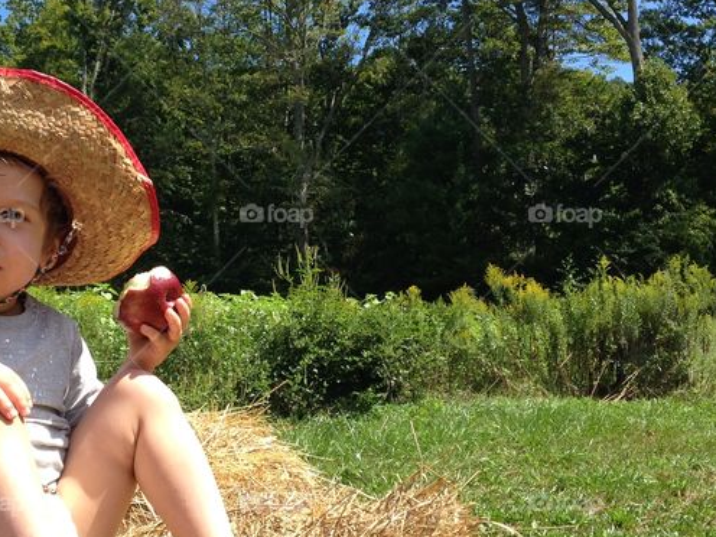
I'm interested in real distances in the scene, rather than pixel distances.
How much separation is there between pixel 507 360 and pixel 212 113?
20.5 metres

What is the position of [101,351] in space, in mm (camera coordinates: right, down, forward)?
(-1989, 644, 8119)

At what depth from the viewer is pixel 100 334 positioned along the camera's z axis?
8.22 metres

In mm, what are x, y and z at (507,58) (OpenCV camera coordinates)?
(3963, -5627, 29404)

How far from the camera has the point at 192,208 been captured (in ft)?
104

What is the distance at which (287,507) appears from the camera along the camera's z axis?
2.96m

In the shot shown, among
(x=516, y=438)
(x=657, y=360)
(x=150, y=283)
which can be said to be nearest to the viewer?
(x=150, y=283)

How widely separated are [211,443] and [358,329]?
4.80m

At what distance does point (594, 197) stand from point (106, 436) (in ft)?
82.6

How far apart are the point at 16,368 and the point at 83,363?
0.21 m

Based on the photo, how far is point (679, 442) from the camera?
7181 mm

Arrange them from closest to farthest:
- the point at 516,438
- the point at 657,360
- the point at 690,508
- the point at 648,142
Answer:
the point at 690,508, the point at 516,438, the point at 657,360, the point at 648,142

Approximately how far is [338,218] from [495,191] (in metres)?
4.24

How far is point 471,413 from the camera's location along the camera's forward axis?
8241 mm

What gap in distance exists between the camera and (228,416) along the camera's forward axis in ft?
19.2

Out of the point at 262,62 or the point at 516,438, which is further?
the point at 262,62

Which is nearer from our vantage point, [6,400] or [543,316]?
[6,400]

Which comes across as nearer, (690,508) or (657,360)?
(690,508)

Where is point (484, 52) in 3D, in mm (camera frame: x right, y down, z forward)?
(3341, -5777, 29313)

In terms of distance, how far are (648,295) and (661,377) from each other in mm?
840

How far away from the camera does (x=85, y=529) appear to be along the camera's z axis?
7.15ft

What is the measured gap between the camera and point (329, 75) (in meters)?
29.7

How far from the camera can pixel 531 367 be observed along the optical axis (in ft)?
34.8
